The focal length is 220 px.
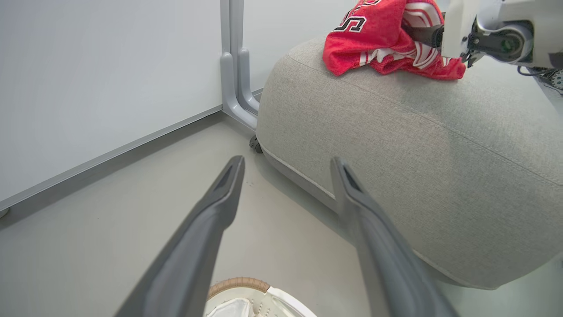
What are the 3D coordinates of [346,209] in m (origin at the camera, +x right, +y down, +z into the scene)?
(0.026, 0.024, 0.087)

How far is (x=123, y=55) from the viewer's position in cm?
40.8

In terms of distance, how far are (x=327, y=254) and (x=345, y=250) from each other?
0.046m

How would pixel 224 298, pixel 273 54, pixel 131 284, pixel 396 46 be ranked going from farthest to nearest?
pixel 273 54 > pixel 131 284 > pixel 396 46 > pixel 224 298

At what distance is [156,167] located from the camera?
1.824ft

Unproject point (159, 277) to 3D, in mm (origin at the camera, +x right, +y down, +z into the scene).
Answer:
(-32, 32, 53)

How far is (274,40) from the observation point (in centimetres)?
73.6

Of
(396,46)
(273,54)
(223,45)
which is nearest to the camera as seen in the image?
(396,46)

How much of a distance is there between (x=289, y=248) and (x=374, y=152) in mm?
277

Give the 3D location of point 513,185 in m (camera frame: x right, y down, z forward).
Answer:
(0.301, 0.046, 0.265)

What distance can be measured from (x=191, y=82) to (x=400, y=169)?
0.524 m

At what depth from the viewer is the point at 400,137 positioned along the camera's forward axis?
1.040ft

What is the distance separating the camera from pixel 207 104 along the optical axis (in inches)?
25.32

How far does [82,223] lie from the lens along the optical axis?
424 mm

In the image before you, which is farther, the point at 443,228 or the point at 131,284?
the point at 131,284

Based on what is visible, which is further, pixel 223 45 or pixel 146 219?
pixel 223 45

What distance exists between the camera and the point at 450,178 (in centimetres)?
29.5

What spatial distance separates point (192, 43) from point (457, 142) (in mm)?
564

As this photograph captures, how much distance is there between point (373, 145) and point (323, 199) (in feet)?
0.628

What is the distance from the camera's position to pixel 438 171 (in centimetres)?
30.0

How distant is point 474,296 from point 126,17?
0.910 meters

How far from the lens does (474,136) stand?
0.935ft

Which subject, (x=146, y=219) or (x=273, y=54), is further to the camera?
(x=273, y=54)
